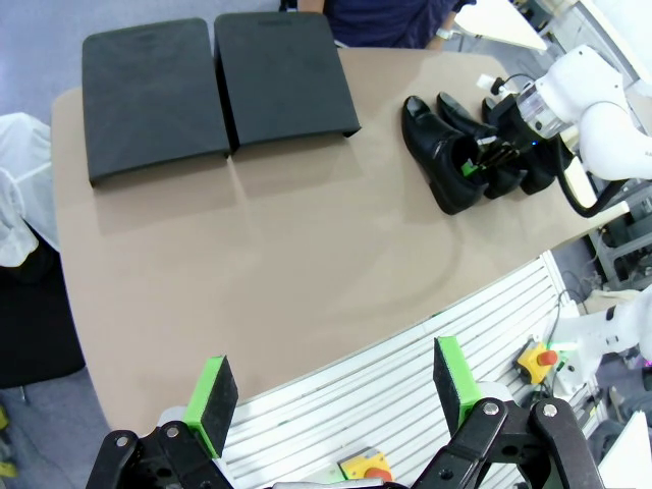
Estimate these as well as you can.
For the black stand located at x=275, y=82 and pixel x=571, y=225, which is farther from the camera? Use a full sentence. Answer: Given the black stand located at x=275, y=82 and pixel x=571, y=225, the farther one from the lens is pixel x=571, y=225.
For pixel x=623, y=129 and pixel x=172, y=34, which is farther from the camera? Use a full sentence. Answer: Given pixel x=623, y=129 and pixel x=172, y=34, the farther one from the lens is pixel x=172, y=34.
For pixel x=313, y=64 and pixel x=89, y=380, which is farther from the camera? Use a full sentence. Answer: Given pixel x=313, y=64 and pixel x=89, y=380, the farther one from the lens is pixel x=89, y=380.
For pixel x=513, y=376 and pixel x=337, y=390, which is farther from the camera? Use a full sentence. Answer: Given pixel x=513, y=376 and pixel x=337, y=390, the farther one from the lens is pixel x=513, y=376.
Next, the distance between pixel x=89, y=380 and the black stand located at x=275, y=82. No need to be exact. Use a full sentence. Answer: The distance from pixel x=89, y=380 to the black stand located at x=275, y=82 is 123 centimeters.
Distance, pixel x=513, y=376 to pixel x=337, y=390? No need to be exact. Use a full sentence. Answer: The distance from pixel x=513, y=376 to pixel x=337, y=390 is 46 centimeters.
Between pixel x=172, y=34 and pixel x=623, y=129, what's the distance? No need to be exact. Use a full sentence. Answer: A string stretched from pixel x=172, y=34 to pixel x=623, y=129 would measure 70 centimeters.
Give the 3D distance separating pixel x=571, y=225 and pixel x=313, y=64. No need to be exact. Use a full sentence. Answer: A string stretched from pixel x=571, y=225 to pixel x=313, y=64 would measure 76 centimeters.
